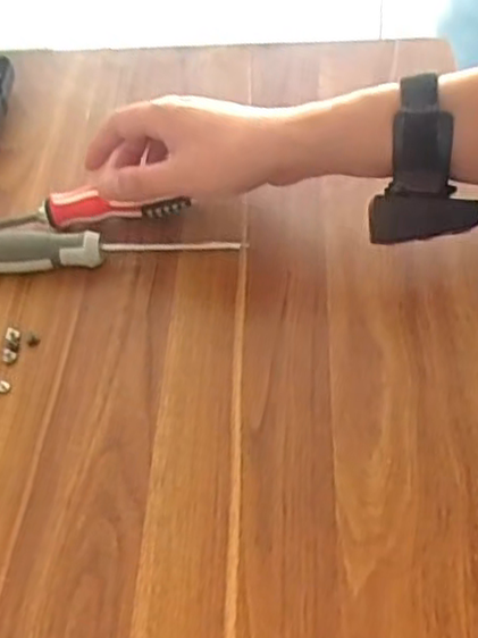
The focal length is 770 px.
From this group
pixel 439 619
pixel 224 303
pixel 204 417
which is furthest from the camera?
pixel 224 303

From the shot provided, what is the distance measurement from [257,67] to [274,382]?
0.38 meters

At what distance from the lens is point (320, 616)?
0.38m

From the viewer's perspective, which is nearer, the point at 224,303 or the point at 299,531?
the point at 299,531

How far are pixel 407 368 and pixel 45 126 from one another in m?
0.40

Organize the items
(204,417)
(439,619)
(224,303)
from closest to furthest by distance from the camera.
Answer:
(439,619), (204,417), (224,303)

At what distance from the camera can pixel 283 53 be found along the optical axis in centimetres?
73.3

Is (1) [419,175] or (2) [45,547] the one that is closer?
(2) [45,547]

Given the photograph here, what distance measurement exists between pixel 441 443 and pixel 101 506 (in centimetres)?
19.3

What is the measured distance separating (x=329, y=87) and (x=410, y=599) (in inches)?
19.38

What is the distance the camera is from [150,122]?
532mm

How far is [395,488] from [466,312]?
13.5 centimetres

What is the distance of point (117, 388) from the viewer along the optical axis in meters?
0.48

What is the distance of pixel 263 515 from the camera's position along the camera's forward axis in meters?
0.42

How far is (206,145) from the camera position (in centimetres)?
50.2

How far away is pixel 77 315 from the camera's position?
0.54 m

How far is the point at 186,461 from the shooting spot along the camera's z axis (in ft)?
1.45

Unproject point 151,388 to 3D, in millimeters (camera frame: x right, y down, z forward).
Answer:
(-53, 43, 478)

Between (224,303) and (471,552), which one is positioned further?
(224,303)

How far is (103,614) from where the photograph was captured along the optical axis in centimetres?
39.3

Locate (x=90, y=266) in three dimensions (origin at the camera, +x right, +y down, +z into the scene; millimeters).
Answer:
(-104, -38, 553)

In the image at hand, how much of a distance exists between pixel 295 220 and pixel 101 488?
9.64 inches

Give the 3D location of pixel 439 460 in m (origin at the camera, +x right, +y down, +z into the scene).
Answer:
(0.113, 0.079, 0.425)
